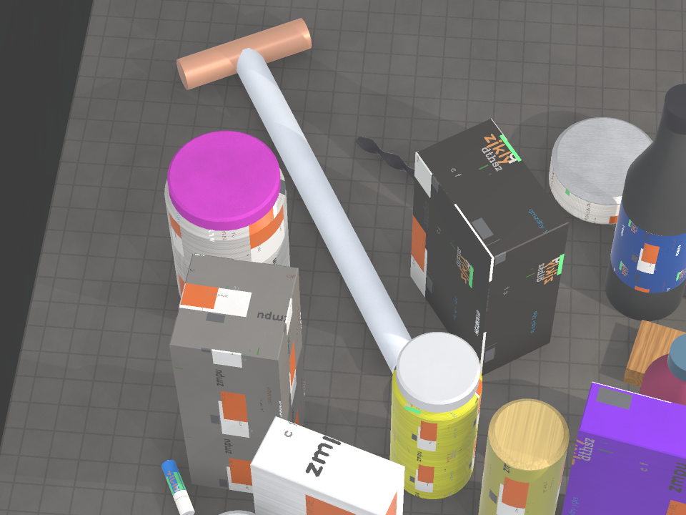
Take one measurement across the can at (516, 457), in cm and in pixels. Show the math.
Physical size ≈ 5.2 cm
Edges: (485, 454), (564, 463)
Apparent size = √((564 − 485)² + (463 − 454)²) = 80 px
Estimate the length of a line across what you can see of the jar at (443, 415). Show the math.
Physical size ≈ 5.9 cm
Edges: (391, 414), (478, 416)
Apparent size = √((478 − 391)² + (416 − 414)²) = 87 px
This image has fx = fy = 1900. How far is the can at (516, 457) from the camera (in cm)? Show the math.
Distance from the camera = focal length × physical size / apparent size = 1900 × 5.2 / 80 = 123.5 cm
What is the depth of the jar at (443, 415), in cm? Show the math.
Distance from the camera = focal length × physical size / apparent size = 1900 × 5.9 / 87 = 128.9 cm
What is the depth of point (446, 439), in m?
1.282
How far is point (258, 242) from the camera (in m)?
1.351
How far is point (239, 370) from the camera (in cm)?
122.0
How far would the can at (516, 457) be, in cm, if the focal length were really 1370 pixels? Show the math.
Distance from the camera = focal length × physical size / apparent size = 1370 × 5.2 / 80 = 89.0 cm
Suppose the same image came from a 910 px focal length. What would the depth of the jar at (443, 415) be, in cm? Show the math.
Distance from the camera = focal length × physical size / apparent size = 910 × 5.9 / 87 = 61.7 cm
